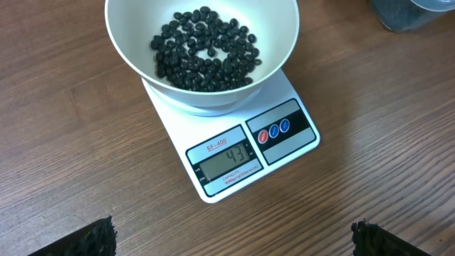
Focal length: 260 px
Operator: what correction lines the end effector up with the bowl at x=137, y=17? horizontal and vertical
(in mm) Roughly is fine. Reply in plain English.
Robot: Correction is 103 mm left and 73 mm up.
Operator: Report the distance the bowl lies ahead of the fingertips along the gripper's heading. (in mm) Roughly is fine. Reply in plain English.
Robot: 214 mm ahead.
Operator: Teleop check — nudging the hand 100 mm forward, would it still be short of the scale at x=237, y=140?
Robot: yes
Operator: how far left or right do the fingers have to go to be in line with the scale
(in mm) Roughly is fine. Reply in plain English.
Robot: Approximately 4 mm left.
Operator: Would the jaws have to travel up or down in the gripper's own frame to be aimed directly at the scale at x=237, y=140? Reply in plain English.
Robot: The gripper should go down.
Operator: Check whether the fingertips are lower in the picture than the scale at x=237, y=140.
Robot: Yes.
